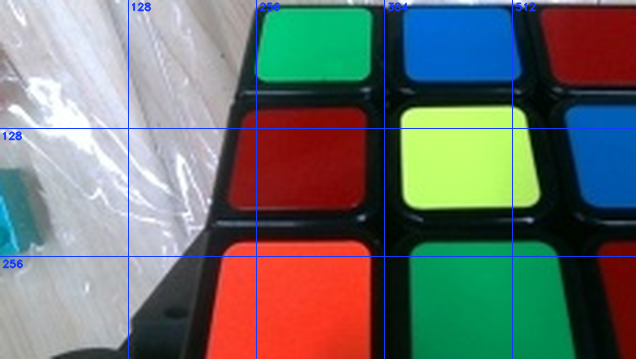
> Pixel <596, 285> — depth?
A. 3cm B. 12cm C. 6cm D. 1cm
C
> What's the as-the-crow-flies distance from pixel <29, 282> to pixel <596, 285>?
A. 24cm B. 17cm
A
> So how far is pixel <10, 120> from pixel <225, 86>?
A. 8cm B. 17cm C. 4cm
A
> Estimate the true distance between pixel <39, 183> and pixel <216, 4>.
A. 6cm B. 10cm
B
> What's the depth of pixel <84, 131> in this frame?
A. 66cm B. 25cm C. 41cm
B
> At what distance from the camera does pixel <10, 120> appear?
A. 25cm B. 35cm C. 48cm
A
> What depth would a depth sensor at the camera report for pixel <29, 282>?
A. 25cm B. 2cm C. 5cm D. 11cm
A
